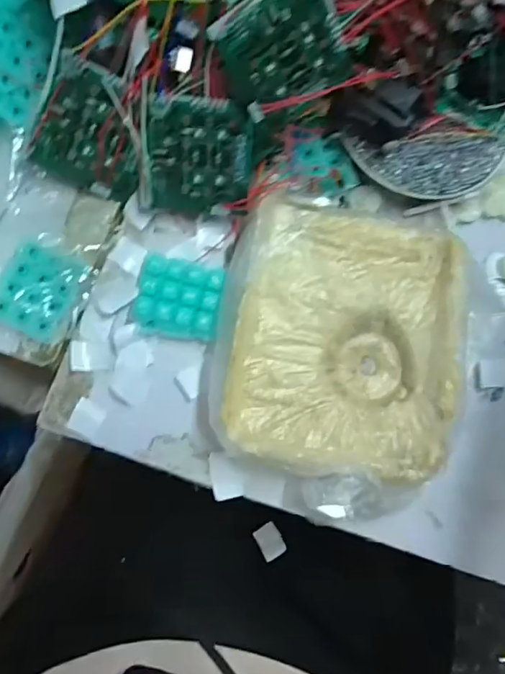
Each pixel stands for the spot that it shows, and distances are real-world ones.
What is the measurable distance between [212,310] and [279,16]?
7.13 inches

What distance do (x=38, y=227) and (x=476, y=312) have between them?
317 millimetres

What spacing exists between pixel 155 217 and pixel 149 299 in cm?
6.5

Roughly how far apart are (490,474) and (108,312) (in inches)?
11.70

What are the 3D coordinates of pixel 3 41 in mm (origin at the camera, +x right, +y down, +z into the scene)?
(-162, -192, 338)

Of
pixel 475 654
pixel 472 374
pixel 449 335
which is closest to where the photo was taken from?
pixel 449 335

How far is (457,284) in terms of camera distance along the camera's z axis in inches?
13.84

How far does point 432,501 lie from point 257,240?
0.22 meters

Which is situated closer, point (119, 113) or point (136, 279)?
point (119, 113)

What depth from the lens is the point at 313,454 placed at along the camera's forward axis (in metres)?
0.33

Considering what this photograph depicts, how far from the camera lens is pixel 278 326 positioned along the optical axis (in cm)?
34.9

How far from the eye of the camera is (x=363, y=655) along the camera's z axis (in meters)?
0.40

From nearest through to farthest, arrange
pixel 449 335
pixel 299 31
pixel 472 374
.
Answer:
pixel 299 31
pixel 449 335
pixel 472 374

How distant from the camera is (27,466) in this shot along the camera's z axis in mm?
580

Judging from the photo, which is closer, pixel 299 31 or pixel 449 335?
pixel 299 31

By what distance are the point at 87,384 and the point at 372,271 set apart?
0.21 meters

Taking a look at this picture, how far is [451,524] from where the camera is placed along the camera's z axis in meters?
0.36

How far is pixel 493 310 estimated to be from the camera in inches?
15.20

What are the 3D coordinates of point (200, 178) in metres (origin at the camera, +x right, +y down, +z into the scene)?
(-0.035, -0.106, 0.349)

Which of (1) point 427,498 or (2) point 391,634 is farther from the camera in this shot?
(2) point 391,634

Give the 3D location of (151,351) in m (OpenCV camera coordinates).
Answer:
(-0.070, 0.010, 0.358)

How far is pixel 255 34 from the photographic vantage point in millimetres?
302

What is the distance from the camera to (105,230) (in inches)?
14.22
